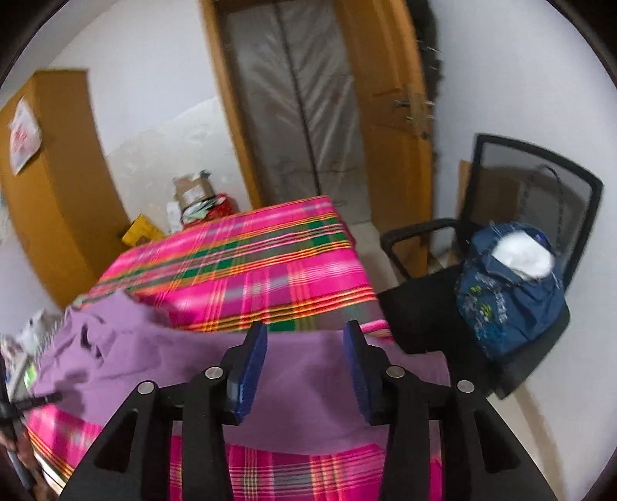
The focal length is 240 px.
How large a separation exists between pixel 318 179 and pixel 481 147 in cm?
131.0

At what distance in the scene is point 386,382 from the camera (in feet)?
0.235

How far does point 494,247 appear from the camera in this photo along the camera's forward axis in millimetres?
427

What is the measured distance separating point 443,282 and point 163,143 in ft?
5.342

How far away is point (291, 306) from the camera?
321 millimetres

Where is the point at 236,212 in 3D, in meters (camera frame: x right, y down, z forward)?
(-0.440, -0.330, 1.414)

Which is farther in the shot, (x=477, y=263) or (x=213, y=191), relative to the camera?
(x=213, y=191)

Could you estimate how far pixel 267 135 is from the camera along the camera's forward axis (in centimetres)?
145.8

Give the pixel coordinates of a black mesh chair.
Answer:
(540, 174)

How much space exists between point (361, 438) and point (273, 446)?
0.080 meters

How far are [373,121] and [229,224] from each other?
98.9 cm

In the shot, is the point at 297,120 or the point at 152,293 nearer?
the point at 152,293

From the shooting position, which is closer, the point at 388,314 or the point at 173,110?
the point at 388,314

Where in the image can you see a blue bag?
(509, 293)

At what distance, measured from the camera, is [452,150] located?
804 millimetres

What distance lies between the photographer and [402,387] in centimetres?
6.7

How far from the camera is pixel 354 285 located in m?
0.327

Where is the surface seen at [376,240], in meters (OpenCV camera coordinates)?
(0.497, -0.175, 1.655)

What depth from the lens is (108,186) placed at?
1.156 m
